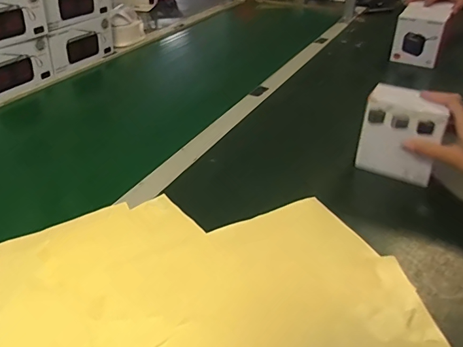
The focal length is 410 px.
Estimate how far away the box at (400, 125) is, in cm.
59.1
